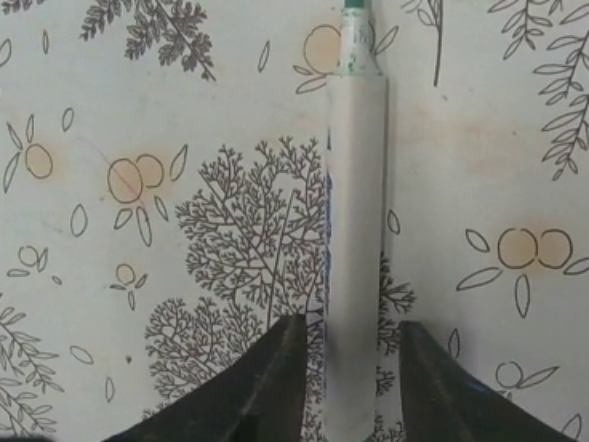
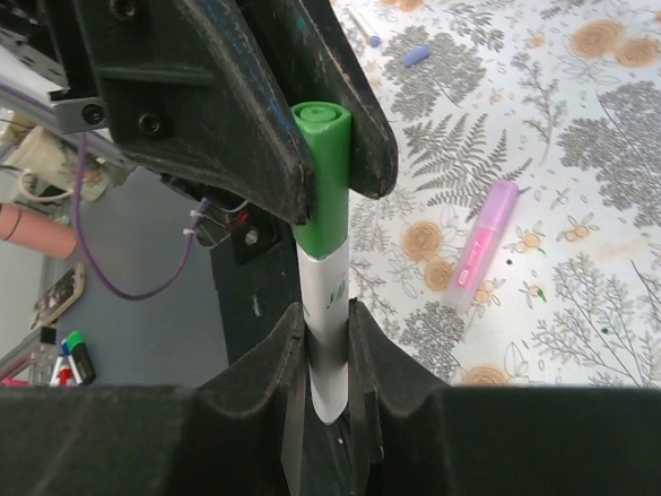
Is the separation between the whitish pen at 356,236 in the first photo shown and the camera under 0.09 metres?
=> no
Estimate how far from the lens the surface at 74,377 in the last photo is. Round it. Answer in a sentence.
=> The depth is 0.67 metres.
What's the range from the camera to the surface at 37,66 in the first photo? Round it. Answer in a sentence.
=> The camera is 0.16 metres from the surface at 37,66 in the first photo.
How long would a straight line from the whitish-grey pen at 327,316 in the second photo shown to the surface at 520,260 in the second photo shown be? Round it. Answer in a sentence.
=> It comes to 0.29 metres.
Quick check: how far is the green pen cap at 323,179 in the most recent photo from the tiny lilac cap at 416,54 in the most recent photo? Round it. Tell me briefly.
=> Just about 0.48 metres.
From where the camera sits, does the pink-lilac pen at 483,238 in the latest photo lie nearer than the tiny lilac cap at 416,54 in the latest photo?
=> yes
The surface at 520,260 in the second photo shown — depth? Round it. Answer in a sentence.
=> The surface at 520,260 in the second photo shown sits about 0.36 metres away.
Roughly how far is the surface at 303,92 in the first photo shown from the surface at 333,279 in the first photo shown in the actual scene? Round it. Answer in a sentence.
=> It comes to 0.04 metres.
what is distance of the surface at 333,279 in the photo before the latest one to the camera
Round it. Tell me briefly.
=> Looks like 0.15 metres.
